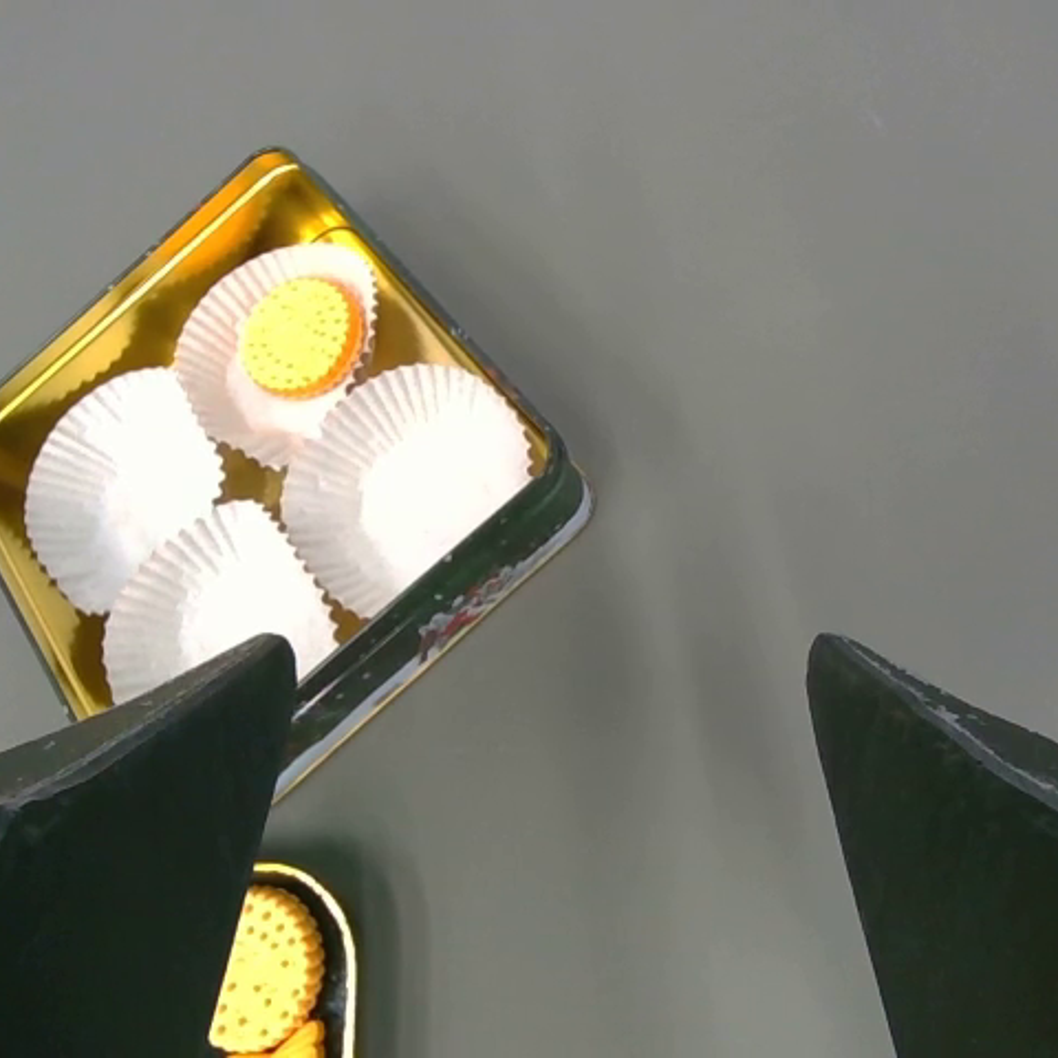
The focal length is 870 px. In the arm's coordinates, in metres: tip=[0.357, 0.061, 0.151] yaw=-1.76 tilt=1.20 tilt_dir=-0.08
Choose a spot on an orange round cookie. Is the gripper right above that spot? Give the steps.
Orange round cookie: pixel (303, 336)
Where the gripper would land: (665, 727)
Error right in the picture: about -0.128 m
Error up in the picture: about 0.144 m
Picture right, in the arm's axes = (cos(yaw), sin(yaw)) = (cos(-1.76), sin(-1.76)) = (-0.188, -0.982)
Picture up, in the arm's axes = (-sin(yaw), cos(yaw)) = (0.982, -0.188)
Move = error right * picture right + error up * picture up = -0.128 * (-0.188, -0.982) + 0.144 * (0.982, -0.188) = (0.165, 0.099) m
New position = tip + move = (0.357, 0.061) + (0.165, 0.099) = (0.522, 0.160) m
Distance to move = sqrt(0.165^2 + 0.099^2) = 0.192 m
Lined up (within 0.02 m)? 0.192 >= 0.02, so no
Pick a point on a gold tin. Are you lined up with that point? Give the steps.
Gold tin: pixel (274, 203)
Where the gripper would land: (665, 727)
Error right in the picture: about -0.135 m
Error up in the picture: about 0.190 m
Picture right, in the arm's axes = (cos(yaw), sin(yaw)) = (cos(-1.76), sin(-1.76)) = (-0.188, -0.982)
Picture up, in the arm's axes = (-sin(yaw), cos(yaw)) = (0.982, -0.188)
Move = error right * picture right + error up * picture up = -0.135 * (-0.188, -0.982) + 0.190 * (0.982, -0.188) = (0.212, 0.097) m
New position = tip + move = (0.357, 0.061) + (0.212, 0.097) = (0.569, 0.158) m
Distance to move = sqrt(0.212^2 + 0.097^2) = 0.233 m
Lined up (within 0.02 m)? 0.233 >= 0.02, so no
